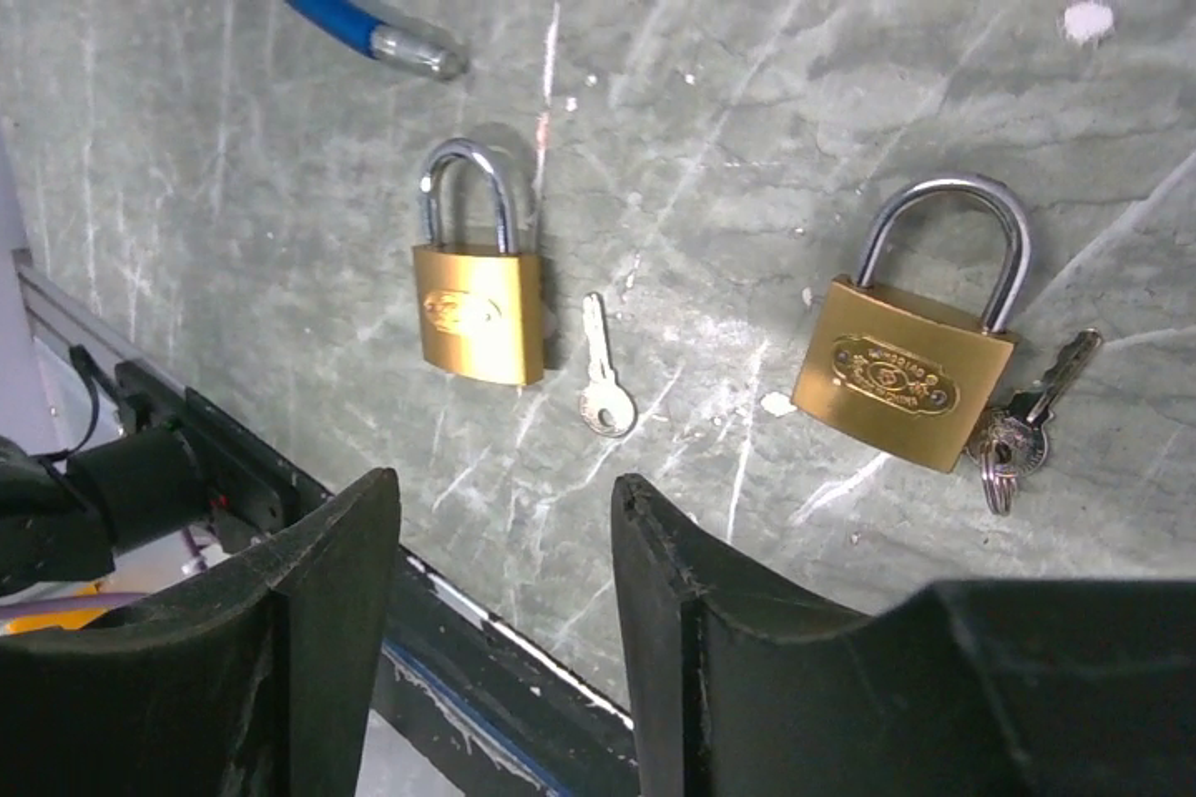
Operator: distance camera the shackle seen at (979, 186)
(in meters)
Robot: 0.132 meters
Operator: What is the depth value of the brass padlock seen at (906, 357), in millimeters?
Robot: 146 millimeters
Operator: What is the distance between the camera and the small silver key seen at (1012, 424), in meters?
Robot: 0.146 meters
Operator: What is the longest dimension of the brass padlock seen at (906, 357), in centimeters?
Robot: 5.7 centimeters
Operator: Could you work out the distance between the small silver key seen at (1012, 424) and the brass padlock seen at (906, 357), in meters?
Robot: 0.026 meters
